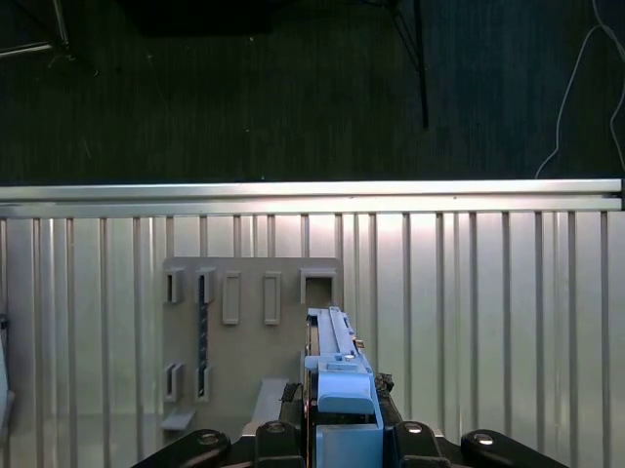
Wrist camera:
Of the point at column 488, row 165 and the point at column 393, row 289, the lower depth value goes to the point at column 393, row 289.
In camera coordinates, the point at column 258, row 88 has a depth of one hundred twenty-seven centimetres.
Comparing the point at column 85, row 204 and the point at column 155, row 87, the smaller distance from the camera belongs to the point at column 85, row 204.
The estimated depth of the point at column 579, row 448 from the camera is forty-six centimetres.
From the lens, the point at column 557, row 434 is about forty-six centimetres away.
